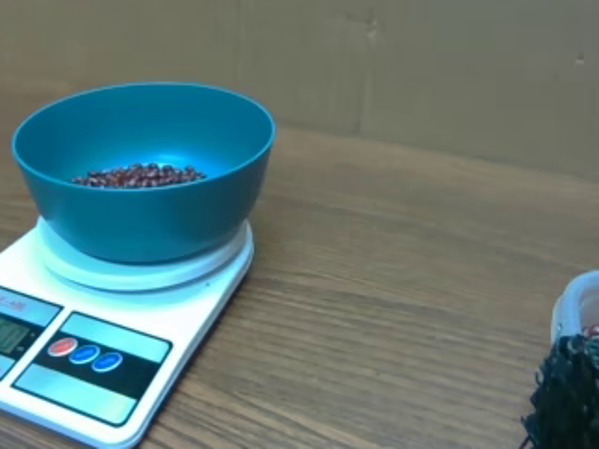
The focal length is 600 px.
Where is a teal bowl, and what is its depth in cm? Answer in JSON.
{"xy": [169, 123], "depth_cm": 47.3}
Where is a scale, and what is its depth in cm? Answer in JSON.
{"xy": [78, 327], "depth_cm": 34.3}
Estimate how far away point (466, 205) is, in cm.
52.2
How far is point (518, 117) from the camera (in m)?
0.583
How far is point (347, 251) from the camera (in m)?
0.455
